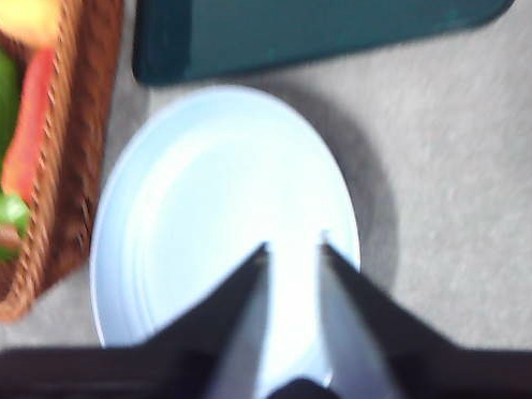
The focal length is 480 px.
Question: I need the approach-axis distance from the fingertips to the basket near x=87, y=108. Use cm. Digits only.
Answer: 22.3

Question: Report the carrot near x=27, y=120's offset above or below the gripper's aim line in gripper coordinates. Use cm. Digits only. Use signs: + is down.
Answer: 3.0

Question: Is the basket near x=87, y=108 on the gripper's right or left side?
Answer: left

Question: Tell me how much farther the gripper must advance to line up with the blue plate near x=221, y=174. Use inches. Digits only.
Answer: 7.3

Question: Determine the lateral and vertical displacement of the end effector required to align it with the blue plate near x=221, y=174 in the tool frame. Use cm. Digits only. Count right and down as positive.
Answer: -4.8, 5.0

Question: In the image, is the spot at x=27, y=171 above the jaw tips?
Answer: yes

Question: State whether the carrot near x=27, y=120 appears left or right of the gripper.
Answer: left

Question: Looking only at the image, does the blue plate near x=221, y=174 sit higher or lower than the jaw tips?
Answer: higher

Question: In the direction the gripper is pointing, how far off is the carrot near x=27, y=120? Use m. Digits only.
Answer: 0.242

